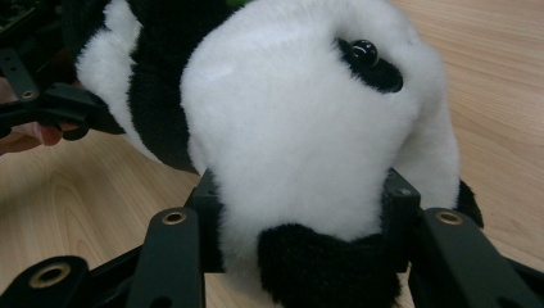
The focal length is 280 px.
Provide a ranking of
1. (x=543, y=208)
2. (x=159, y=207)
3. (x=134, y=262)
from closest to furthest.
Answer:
(x=134, y=262), (x=543, y=208), (x=159, y=207)

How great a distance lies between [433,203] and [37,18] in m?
0.25

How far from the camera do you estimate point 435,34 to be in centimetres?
26.7

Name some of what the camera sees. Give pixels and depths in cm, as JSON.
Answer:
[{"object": "panda", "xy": [295, 128], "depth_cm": 8.4}]

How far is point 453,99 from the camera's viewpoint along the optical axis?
0.22 meters

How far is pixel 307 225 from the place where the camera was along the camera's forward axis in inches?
3.33

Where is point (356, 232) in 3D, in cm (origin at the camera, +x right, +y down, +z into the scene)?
(2.3, 2.1, 7.5)

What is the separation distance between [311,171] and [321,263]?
0.03m

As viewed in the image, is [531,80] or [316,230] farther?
[531,80]

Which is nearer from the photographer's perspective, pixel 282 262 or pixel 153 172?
pixel 282 262

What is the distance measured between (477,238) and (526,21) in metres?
0.29

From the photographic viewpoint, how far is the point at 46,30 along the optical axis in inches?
7.09

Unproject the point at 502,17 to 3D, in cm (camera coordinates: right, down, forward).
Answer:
(21.2, -12.5, 25.5)

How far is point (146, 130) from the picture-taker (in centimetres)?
14.0

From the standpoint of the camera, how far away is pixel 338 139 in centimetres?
8.4

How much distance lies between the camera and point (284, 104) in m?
0.09

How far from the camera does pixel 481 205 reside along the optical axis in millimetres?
172

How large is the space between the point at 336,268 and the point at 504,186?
0.16 meters
